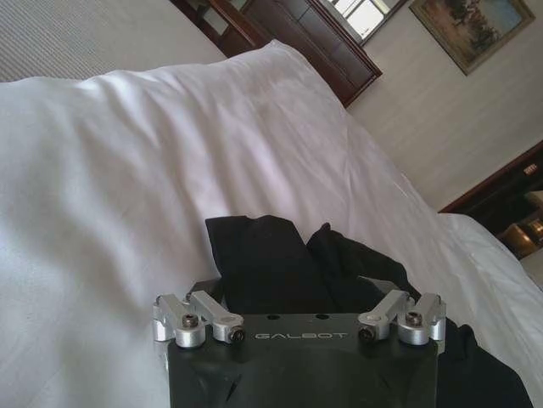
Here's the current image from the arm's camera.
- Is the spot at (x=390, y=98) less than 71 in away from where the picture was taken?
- No.
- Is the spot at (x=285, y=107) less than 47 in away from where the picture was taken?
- Yes.
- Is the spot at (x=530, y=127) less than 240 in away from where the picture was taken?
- Yes.
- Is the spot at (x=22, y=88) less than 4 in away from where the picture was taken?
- No.
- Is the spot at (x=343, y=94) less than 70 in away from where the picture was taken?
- No.
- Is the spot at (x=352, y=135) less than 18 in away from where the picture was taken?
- No.
